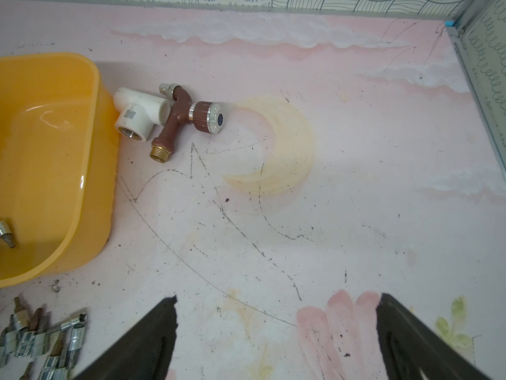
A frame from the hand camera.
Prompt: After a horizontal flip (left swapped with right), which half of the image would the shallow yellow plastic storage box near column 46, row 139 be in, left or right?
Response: Right

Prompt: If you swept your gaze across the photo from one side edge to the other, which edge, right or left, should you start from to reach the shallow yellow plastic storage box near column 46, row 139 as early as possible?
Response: Left

